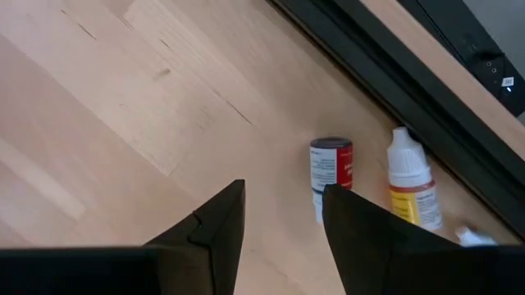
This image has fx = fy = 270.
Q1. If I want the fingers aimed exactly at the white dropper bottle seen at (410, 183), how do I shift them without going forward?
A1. Before approaching the white dropper bottle seen at (410, 183), the arm must first move 5.4 centimetres to the right and 0.0 centimetres up.

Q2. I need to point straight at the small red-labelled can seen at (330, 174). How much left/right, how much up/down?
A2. The gripper is lined up with the small red-labelled can seen at (330, 174) once it moves 1.9 centimetres to the right and 0.4 centimetres up.

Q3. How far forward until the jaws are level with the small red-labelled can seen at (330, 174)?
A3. Along the gripper's pointing direction, the small red-labelled can seen at (330, 174) lies ahead of the fingertips by 0.8 centimetres.

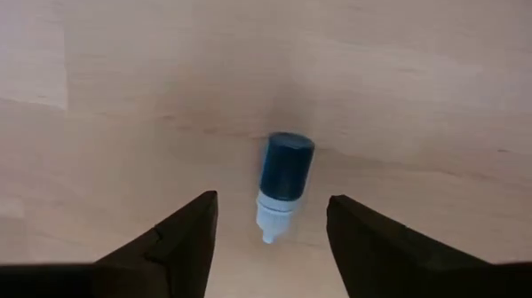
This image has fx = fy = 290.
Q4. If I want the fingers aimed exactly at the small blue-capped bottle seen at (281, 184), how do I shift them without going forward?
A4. Before approaching the small blue-capped bottle seen at (281, 184), the arm must first move 0.4 centimetres to the right and 0.3 centimetres up.

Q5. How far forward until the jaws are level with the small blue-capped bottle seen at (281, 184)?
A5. Along the gripper's pointing direction, the small blue-capped bottle seen at (281, 184) lies ahead of the fingertips by 1.2 centimetres.

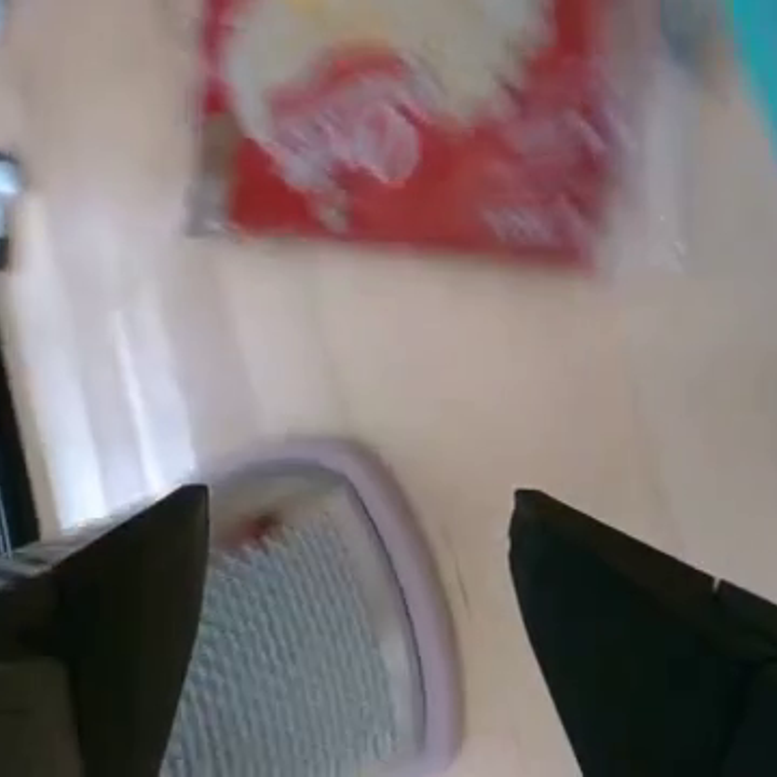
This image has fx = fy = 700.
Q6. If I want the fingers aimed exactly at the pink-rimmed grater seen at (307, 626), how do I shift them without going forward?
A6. Before approaching the pink-rimmed grater seen at (307, 626), the arm must first move 0.6 centimetres to the left and 6.5 centimetres down.

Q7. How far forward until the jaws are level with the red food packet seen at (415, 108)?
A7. Along the gripper's pointing direction, the red food packet seen at (415, 108) lies ahead of the fingertips by 12.4 centimetres.

